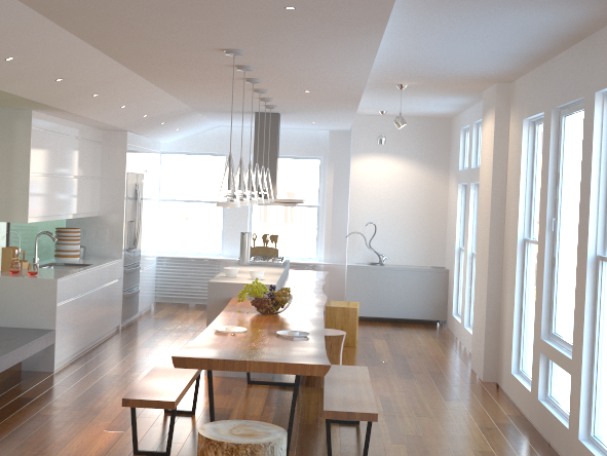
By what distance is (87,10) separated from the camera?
4544 mm

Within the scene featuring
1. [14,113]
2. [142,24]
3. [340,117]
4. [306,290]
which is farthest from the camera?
[340,117]

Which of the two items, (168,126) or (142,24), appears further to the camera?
(168,126)

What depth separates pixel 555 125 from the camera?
6.71 meters

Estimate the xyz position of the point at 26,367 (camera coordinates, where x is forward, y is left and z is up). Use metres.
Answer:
(7.85, 2.42, -1.21)

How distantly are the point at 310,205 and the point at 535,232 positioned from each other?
5.63 meters

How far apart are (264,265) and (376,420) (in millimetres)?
4763

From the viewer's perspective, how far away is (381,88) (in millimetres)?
9043

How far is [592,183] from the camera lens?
564cm

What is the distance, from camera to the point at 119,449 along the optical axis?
567cm

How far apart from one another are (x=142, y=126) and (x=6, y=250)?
2555mm

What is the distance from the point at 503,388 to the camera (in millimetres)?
8056

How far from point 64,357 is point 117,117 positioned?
8.02 ft

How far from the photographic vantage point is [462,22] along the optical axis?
547cm

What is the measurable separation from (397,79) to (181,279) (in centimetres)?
561

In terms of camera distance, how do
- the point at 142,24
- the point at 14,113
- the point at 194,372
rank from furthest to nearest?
the point at 14,113 > the point at 194,372 > the point at 142,24

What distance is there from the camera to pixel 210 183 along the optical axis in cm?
1299

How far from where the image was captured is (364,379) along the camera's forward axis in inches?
248

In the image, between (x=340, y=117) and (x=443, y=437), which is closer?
(x=443, y=437)

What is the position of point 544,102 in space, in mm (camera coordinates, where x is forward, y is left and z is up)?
(6932, -1812, 948)

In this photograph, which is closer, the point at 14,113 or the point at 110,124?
the point at 14,113

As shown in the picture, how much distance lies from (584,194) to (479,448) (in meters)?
1.81

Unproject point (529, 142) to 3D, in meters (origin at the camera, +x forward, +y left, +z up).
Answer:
(7.68, -1.88, 0.72)
